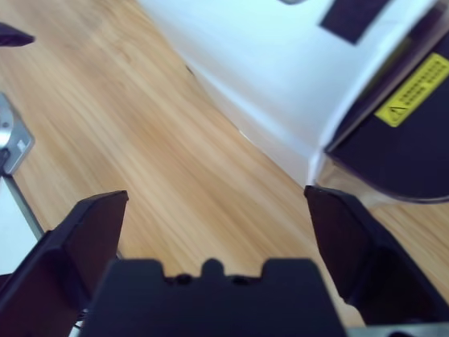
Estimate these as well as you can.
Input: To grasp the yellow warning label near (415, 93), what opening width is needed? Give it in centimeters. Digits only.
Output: 1.4
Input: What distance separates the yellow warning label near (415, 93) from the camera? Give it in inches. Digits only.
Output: 5.0
